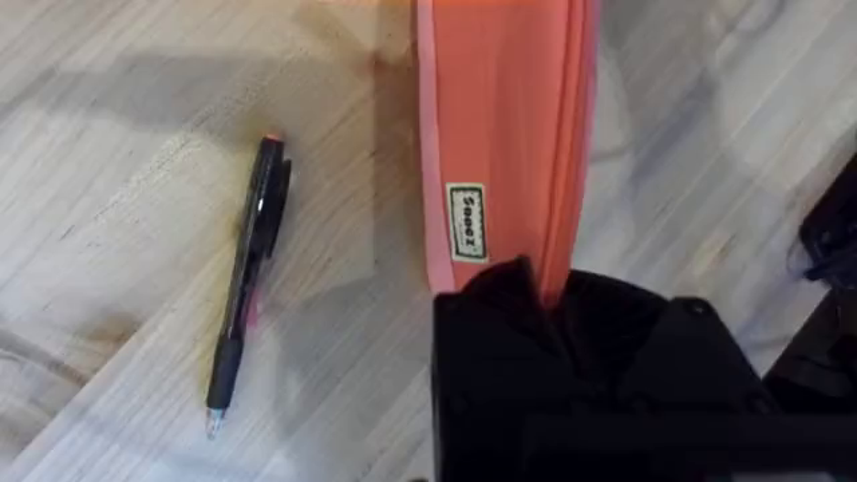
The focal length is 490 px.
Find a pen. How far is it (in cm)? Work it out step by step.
Position in the image: (247, 284)
Endpoints: (217, 429), (279, 139)
Size in the image = √((279 − 217)² + (429 − 139)²) = 297 px
Physical size ≈ 14.2 cm
Distance = focal length × physical size ÷ size in the image = 490 × 14.2 ÷ 297 = 23.4 cm
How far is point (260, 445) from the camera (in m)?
0.246
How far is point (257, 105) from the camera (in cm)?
22.5
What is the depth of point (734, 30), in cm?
31.9
